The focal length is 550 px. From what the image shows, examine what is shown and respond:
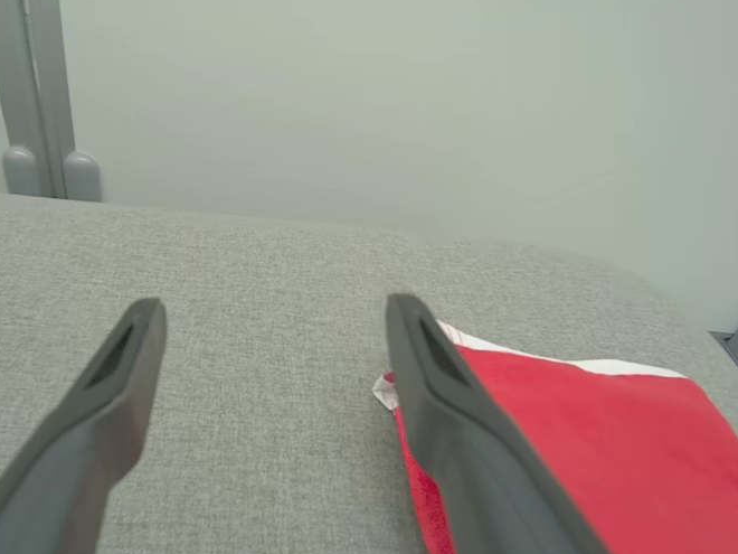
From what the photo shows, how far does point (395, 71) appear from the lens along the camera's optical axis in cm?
57.1

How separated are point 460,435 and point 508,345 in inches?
9.56

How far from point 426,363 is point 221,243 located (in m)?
0.256

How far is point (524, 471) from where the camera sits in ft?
0.249

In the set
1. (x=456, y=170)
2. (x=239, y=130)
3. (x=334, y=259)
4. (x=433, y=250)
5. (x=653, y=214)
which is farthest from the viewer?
(x=653, y=214)

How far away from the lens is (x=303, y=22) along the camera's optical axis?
0.522 m

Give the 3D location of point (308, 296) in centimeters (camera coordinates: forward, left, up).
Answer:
(30.2, 3.4, -1.1)

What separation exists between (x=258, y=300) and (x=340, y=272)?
2.38 inches

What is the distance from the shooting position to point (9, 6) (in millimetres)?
462

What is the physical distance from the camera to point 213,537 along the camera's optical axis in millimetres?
189

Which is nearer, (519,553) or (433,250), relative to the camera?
(519,553)

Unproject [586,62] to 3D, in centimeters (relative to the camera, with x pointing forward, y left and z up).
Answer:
(59.8, -21.4, 21.5)

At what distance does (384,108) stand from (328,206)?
0.135 metres

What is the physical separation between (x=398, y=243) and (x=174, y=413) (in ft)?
0.673

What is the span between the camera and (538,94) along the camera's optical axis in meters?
0.613

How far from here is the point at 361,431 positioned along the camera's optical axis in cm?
24.2

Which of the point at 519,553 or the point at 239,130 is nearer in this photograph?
the point at 519,553

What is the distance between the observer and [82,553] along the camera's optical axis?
0.210 ft

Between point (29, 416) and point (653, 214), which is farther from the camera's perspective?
point (653, 214)

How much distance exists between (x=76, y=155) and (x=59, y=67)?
101 mm

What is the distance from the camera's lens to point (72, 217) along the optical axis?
0.315m

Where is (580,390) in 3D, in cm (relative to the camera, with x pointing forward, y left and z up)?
(25.2, -8.7, -4.7)

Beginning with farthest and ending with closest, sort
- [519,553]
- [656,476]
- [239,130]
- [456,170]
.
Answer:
[456,170] > [239,130] > [656,476] > [519,553]
